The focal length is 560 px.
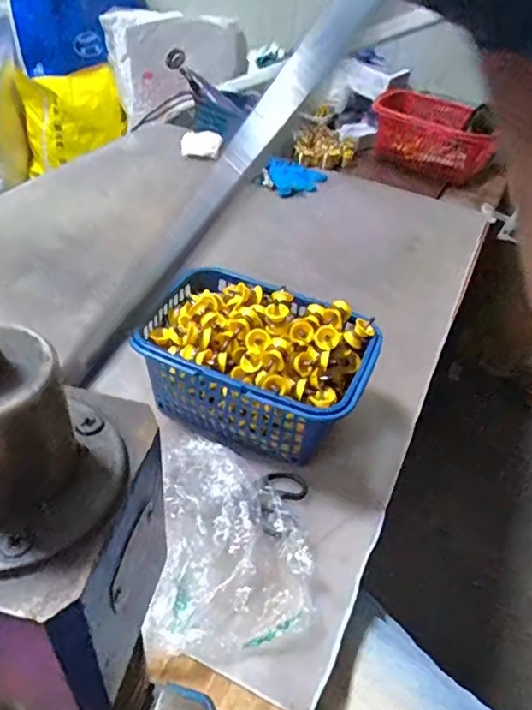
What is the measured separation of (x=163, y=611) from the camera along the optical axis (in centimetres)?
47.8

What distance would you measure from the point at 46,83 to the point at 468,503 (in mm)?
1453

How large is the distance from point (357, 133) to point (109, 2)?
2.319ft

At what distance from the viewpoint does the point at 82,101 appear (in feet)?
4.815

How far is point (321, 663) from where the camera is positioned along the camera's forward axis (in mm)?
463

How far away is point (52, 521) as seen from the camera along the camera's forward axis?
13.6 centimetres

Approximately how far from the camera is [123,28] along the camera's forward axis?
1.358m

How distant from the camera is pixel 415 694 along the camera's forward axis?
474 mm

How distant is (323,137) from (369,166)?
0.124 meters

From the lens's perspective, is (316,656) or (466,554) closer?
(316,656)

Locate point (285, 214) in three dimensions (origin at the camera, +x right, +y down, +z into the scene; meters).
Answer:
(0.036, -0.261, 1.043)

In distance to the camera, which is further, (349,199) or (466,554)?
(466,554)

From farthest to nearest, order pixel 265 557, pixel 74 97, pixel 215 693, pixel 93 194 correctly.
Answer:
pixel 74 97
pixel 93 194
pixel 265 557
pixel 215 693

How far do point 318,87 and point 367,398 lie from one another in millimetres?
896

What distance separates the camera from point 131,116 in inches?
59.30

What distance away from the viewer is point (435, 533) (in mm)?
1269

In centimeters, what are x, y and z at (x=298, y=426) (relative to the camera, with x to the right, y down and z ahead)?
(3.2, 7.0, 54.9)

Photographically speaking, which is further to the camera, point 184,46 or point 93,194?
point 184,46

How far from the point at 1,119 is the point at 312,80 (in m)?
0.921

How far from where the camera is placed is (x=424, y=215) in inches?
40.14

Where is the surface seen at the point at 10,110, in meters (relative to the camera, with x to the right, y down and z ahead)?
(-0.726, -0.696, 1.584)

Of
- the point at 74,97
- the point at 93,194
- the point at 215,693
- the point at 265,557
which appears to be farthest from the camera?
the point at 74,97

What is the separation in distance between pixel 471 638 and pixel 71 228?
1108 mm
